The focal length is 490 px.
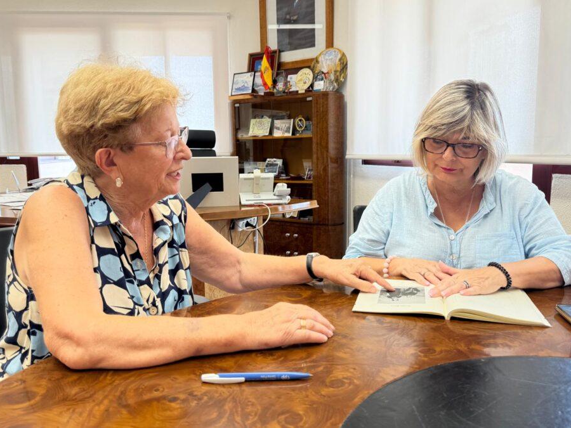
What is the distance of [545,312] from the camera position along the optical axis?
1.06 m

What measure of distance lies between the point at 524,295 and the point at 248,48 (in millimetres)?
4228

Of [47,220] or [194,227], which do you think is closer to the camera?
[47,220]

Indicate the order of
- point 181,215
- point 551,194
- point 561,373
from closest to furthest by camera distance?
point 561,373, point 181,215, point 551,194

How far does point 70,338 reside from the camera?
2.71 feet

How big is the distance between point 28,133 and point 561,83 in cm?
478

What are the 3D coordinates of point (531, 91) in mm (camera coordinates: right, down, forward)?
(1349, -672, 2649)

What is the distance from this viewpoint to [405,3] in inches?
138

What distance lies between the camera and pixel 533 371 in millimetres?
762

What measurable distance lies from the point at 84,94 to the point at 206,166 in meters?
1.63

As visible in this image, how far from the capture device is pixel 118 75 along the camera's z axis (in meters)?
1.07

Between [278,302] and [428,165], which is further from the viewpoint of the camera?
[428,165]

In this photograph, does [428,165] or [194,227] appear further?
[428,165]

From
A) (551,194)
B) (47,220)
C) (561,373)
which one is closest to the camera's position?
(561,373)

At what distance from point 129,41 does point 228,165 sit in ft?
9.76

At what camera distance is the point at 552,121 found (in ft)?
8.32

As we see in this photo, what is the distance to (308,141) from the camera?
13.9 ft

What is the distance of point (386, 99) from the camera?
371 cm

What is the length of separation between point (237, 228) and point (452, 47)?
6.01 ft

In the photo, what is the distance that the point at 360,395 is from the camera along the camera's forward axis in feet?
2.30

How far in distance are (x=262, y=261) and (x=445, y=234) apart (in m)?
0.61

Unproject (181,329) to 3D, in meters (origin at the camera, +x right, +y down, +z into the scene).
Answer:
(-0.18, 0.20, 0.85)

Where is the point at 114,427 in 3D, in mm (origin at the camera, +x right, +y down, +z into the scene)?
(-221, 276, 637)
